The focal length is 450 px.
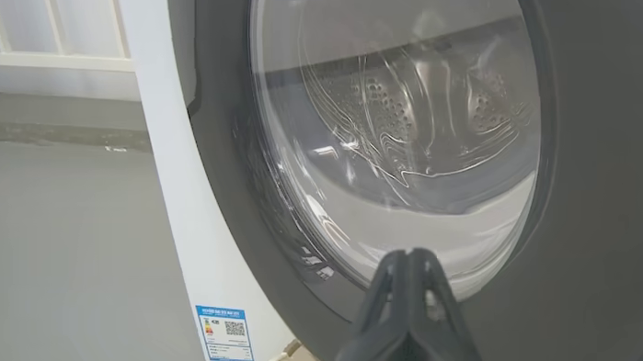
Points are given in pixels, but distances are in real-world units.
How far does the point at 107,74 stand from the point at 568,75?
1.57 m

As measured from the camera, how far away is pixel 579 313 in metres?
0.19

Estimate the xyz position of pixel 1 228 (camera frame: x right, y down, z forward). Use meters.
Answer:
(-0.683, 0.105, 1.123)

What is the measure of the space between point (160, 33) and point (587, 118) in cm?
41.9

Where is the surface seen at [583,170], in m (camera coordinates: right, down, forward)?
(0.114, -0.004, 0.181)

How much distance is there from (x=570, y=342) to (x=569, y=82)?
0.12 m

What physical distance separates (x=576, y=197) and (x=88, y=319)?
0.85 m

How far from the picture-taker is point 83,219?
3.764ft

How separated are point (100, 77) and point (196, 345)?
107.2 cm

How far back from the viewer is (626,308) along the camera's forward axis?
0.566 feet

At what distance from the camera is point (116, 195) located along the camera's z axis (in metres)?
1.25

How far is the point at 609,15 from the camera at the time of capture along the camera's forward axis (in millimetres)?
155

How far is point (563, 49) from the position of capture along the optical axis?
0.578 feet

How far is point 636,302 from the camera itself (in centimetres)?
16.8

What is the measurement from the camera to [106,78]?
1.54 m

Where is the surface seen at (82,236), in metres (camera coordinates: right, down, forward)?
(-0.499, 0.122, 1.081)

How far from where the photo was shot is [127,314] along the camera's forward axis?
84.6 centimetres
